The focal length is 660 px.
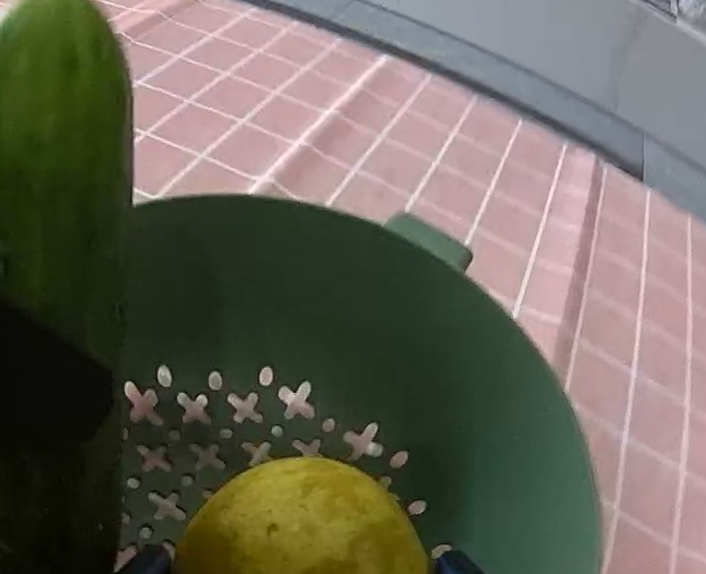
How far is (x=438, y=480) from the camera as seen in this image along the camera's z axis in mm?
242

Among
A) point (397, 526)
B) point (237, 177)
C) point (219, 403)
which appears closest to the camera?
point (397, 526)

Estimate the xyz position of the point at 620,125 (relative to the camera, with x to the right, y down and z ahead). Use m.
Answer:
(0.656, -0.415, 1.551)

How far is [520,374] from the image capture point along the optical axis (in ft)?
0.711

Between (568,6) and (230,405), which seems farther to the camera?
(568,6)

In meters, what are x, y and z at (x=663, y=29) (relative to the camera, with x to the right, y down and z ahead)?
(0.720, -0.625, 1.382)

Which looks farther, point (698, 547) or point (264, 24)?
point (264, 24)

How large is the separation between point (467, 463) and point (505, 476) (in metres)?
0.019

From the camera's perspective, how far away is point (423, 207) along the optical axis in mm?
391

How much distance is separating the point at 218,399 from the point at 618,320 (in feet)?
0.780

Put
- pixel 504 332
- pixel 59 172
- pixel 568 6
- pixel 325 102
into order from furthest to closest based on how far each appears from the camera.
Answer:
pixel 568 6, pixel 325 102, pixel 504 332, pixel 59 172

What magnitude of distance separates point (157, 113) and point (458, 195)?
0.189 meters

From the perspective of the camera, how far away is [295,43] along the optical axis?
0.497m

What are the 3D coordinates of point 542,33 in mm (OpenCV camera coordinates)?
(458, -623, 1515)

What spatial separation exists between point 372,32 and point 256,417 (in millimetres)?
1412

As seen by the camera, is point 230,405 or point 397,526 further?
point 230,405

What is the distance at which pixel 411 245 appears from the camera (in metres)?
0.235

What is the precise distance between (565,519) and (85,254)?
151mm

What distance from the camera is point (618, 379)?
341 millimetres

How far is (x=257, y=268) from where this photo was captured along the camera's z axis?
244 millimetres

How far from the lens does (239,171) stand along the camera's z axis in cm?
37.1

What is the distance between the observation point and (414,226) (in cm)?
24.3

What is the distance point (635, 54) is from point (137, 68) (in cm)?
137.4
